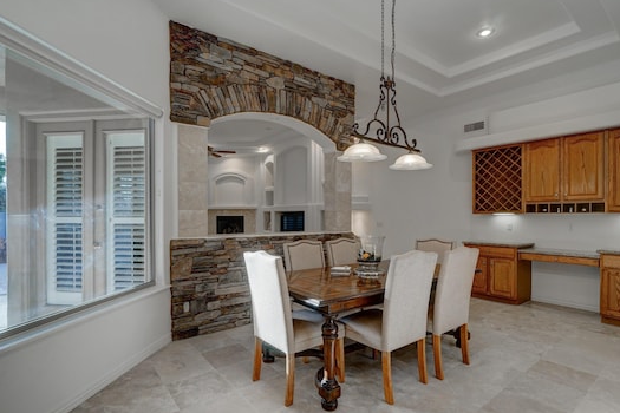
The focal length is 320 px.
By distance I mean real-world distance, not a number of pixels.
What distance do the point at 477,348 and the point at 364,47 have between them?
11.4ft

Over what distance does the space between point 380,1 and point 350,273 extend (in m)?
2.62

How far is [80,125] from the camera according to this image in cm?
266

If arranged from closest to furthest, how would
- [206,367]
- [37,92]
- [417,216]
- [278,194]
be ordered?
1. [37,92]
2. [206,367]
3. [417,216]
4. [278,194]

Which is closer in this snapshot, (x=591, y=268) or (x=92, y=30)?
(x=92, y=30)

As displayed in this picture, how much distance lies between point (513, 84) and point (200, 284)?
194 inches

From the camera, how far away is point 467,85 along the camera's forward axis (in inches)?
188

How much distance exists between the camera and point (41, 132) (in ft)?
7.64

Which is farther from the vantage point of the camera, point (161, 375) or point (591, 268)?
point (591, 268)

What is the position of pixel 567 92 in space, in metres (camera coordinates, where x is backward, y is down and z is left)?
(-4.26, -1.49, -3.38)

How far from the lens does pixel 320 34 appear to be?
11.7 ft

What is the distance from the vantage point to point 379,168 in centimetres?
697

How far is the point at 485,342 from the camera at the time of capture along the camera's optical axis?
312 cm

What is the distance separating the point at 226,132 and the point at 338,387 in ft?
21.5

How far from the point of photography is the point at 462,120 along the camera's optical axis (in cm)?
540

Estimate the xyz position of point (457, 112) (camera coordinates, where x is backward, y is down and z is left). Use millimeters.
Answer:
(-5464, -1577, -2491)

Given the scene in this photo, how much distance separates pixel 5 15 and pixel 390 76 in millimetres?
3814

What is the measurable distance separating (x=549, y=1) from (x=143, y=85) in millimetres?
3869

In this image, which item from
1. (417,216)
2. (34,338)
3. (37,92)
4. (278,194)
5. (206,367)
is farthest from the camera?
(278,194)

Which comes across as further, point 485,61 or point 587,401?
point 485,61

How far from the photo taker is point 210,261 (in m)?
3.40

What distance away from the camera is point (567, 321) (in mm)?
3739

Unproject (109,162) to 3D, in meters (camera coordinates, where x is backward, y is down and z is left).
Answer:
(-2.94, -0.40, 1.82)
